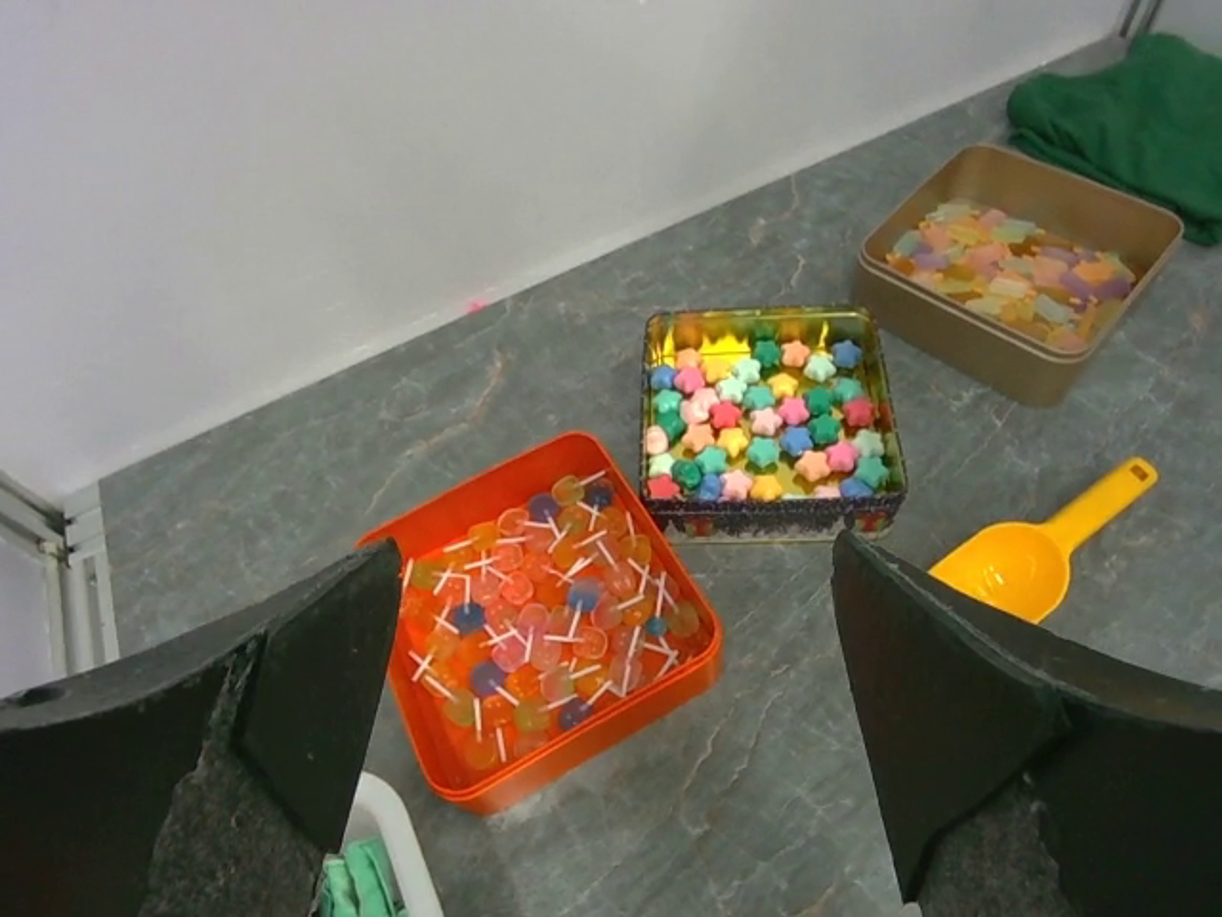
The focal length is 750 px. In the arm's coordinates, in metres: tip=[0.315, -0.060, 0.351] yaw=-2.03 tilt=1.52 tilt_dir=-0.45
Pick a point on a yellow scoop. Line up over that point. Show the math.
Yellow scoop: at (1012, 564)
Where the gripper would land: (703, 849)
Error right in the image ≈ 0.204 m
Error up in the image ≈ 0.150 m
Image right, in the arm's axes = (cos(yaw), sin(yaw)) = (cos(-2.03), sin(-2.03)) = (-0.443, -0.896)
Image up, in the arm's axes = (-sin(yaw), cos(yaw)) = (0.896, -0.443)
Move = error right × image right + error up × image up = 0.204 × (-0.443, -0.896) + 0.150 × (0.896, -0.443) = (0.044, -0.249) m
Goal = tip + move = (0.315, -0.060) + (0.044, -0.249) = (0.359, -0.309) m
Length of the move = √(0.044² + (-0.249)²) = 0.253 m
Lined up before the move (within 0.02 m)? 0.253 ≥ 0.02, so no
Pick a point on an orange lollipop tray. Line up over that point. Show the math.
Orange lollipop tray: at (506, 486)
Where the gripper would land: (703, 849)
Error right in the image ≈ -0.122 m
Error up in the image ≈ 0.225 m
Image right, in the arm's axes = (cos(yaw), sin(yaw)) = (cos(-2.03), sin(-2.03)) = (-0.443, -0.896)
Image up, in the arm's axes = (-sin(yaw), cos(yaw)) = (0.896, -0.443)
Move = error right × image right + error up × image up = -0.122 × (-0.443, -0.896) + 0.225 × (0.896, -0.443) = (0.256, 0.010) m
Goal = tip + move = (0.315, -0.060) + (0.256, 0.010) = (0.571, -0.050) m
Length of the move = √(0.256² + 0.010²) = 0.256 m
Lined up before the move (within 0.02 m)? 0.256 ≥ 0.02, so no
